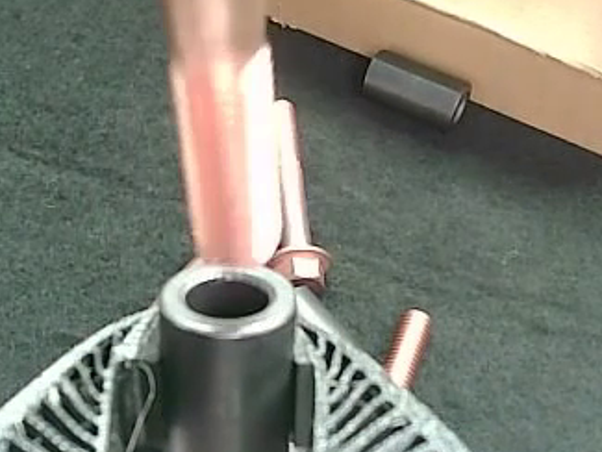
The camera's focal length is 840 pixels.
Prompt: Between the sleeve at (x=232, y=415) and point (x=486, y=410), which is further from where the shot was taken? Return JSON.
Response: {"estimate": "point (x=486, y=410)"}

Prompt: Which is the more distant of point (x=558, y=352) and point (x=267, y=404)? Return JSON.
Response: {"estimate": "point (x=558, y=352)"}

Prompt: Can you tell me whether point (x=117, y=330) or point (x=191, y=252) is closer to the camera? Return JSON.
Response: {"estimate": "point (x=117, y=330)"}

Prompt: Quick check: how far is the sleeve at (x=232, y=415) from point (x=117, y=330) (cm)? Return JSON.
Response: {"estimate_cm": 2.1}

